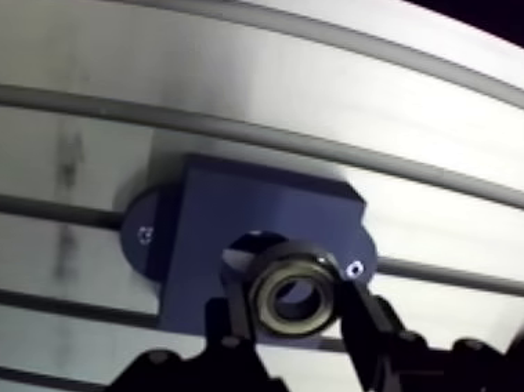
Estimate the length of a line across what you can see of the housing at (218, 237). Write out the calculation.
Real size ≈ 10.4 cm
Opposite edges: (130, 266), (356, 192)
Apparent size = sqrt((356 - 130)^2 + (266 - 192)^2) = 238 px
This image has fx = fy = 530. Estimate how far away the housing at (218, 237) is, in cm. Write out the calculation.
Depth = focal length * real size / apparent size = 530 * 10.4 / 238 = 23.2 cm
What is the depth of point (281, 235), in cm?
21.6
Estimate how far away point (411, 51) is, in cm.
21.3
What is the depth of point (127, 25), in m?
0.199
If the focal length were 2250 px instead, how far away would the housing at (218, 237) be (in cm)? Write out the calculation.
Depth = focal length * real size / apparent size = 2250 * 10.4 / 238 = 98.3 cm
